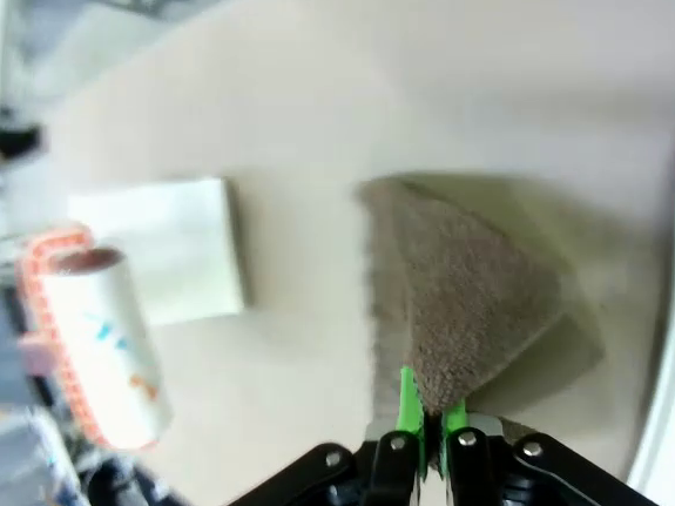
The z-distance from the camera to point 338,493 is 8.8 cm.
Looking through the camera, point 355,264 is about 26.4 cm away.
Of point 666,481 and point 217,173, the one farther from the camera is point 217,173.
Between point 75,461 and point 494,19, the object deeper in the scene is point 75,461.
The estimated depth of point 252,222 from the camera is 31.1 cm.
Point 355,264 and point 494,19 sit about 16.3 cm from each other.
